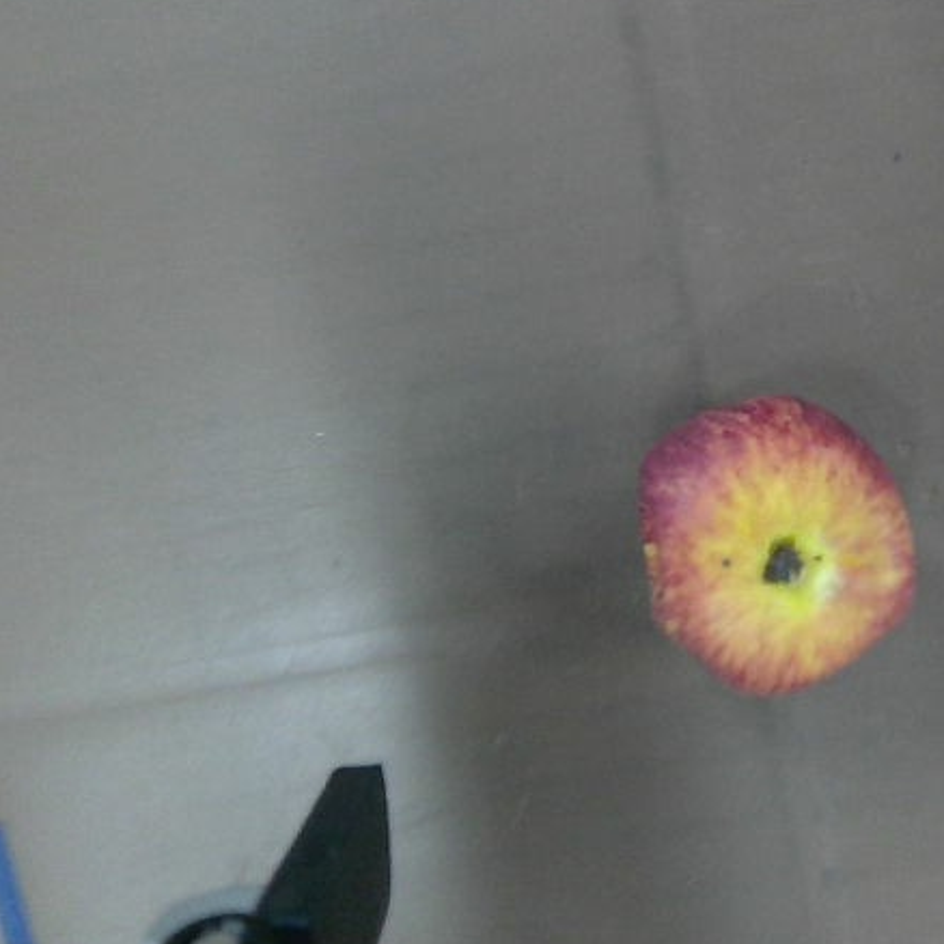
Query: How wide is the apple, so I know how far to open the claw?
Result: Approximately 2.8 inches.
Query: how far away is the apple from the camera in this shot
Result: Approximately 10.4 inches.
